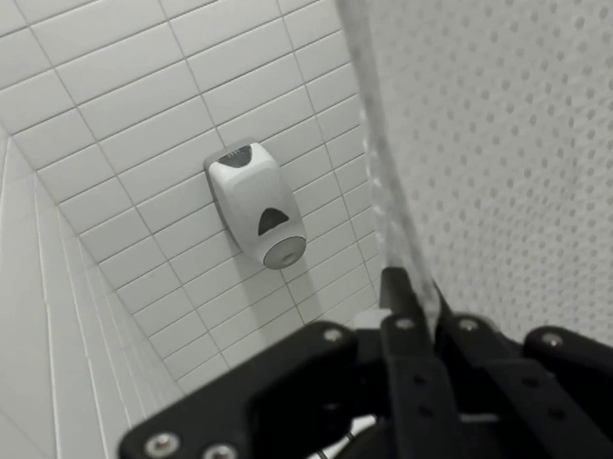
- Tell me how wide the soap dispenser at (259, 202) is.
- 0.168 m
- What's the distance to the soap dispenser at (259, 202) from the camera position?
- 1.121 m
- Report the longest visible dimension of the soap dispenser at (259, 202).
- 0.317 m
